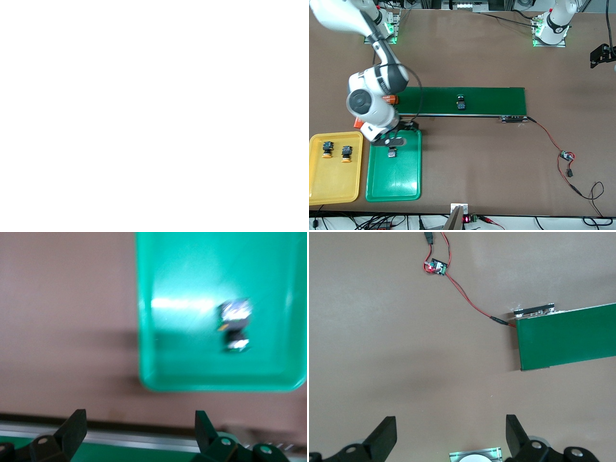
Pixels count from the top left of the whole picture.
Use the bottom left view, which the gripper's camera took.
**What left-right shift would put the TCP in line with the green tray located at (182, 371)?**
Roughly 5.9 centimetres to the right for the green tray located at (182, 371).

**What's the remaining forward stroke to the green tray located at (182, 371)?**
Approx. 14.8 centimetres.

